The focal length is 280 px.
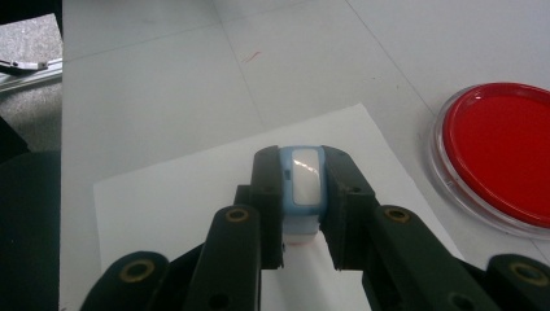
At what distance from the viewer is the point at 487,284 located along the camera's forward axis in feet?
0.193

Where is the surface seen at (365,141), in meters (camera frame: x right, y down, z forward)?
(0.048, -0.008, 0.149)

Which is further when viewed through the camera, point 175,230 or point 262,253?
point 175,230

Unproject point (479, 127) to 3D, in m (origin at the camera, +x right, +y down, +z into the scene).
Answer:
(0.101, -0.014, 0.137)

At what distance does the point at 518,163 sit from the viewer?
0.127 m

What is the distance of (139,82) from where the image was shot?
0.172 m

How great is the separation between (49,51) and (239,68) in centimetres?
140.1

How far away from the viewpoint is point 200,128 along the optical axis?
155mm

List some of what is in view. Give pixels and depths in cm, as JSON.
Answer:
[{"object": "white paper sheet", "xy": [195, 200], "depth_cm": 13.6}]

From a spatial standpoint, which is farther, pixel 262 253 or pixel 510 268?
pixel 262 253

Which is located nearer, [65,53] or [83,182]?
[83,182]

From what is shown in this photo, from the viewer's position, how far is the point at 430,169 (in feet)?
0.463

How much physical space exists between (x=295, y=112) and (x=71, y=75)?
0.142 meters

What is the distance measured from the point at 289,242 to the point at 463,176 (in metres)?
0.083

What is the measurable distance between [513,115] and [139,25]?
0.763ft

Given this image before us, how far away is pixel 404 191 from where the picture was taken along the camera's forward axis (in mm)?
136

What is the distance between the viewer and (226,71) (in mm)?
175

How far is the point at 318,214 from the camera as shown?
8.7cm
